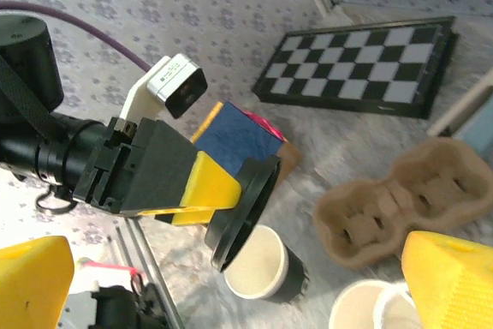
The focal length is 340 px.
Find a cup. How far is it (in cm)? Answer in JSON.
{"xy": [264, 271], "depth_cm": 40.5}
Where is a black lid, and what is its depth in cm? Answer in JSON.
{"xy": [230, 226], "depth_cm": 20.1}
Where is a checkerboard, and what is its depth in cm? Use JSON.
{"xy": [381, 68], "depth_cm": 56.7}
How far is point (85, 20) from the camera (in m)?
0.616
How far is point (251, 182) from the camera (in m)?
0.212
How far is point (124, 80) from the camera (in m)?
0.688
